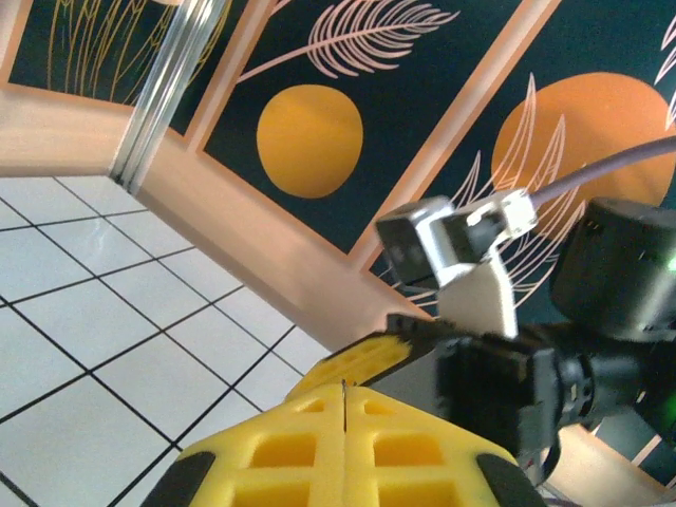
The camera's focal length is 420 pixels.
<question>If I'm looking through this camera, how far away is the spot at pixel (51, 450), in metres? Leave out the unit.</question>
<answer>0.300</answer>
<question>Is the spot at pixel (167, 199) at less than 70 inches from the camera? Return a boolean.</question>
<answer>true</answer>
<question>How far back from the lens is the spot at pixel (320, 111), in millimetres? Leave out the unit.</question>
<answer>649</answer>
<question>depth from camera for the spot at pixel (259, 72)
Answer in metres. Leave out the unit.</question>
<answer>0.661</answer>
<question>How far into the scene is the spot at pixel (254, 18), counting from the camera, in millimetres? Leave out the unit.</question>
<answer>646</answer>
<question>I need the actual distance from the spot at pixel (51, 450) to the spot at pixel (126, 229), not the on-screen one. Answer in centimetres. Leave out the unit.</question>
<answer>34.7</answer>
